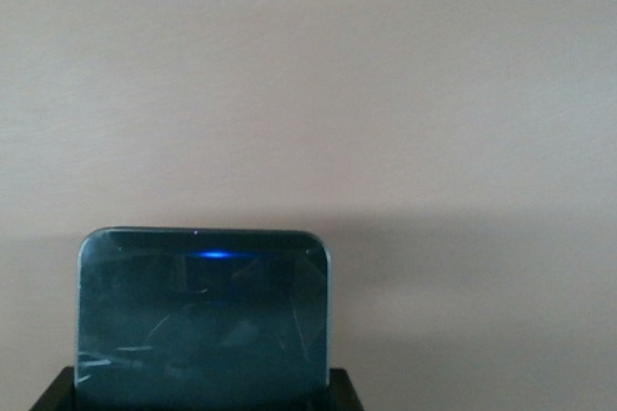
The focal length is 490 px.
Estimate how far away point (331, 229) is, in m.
0.206
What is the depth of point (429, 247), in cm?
20.7
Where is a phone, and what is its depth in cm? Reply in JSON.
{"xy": [202, 337], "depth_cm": 14.2}
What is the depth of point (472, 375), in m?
0.210
